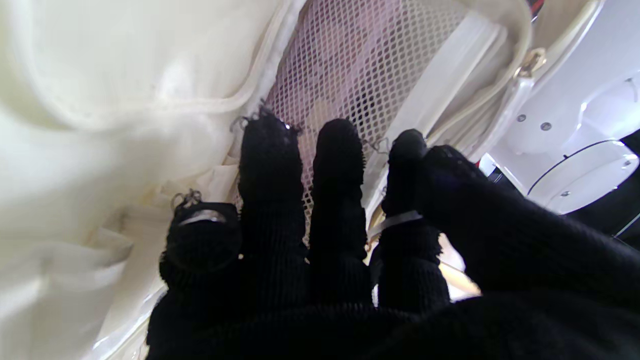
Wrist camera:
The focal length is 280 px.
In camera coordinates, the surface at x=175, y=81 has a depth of 11 centimeters.
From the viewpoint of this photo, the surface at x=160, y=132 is 11 centimeters away.
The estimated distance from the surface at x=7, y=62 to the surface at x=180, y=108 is 6 centimeters.
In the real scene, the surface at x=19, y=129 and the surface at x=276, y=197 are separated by 7 centimeters, point to point.
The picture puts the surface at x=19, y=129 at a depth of 7 centimeters.
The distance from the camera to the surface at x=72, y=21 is 7 centimeters.
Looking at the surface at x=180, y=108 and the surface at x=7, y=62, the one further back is the surface at x=180, y=108.
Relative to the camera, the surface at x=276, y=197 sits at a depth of 9 centimeters.
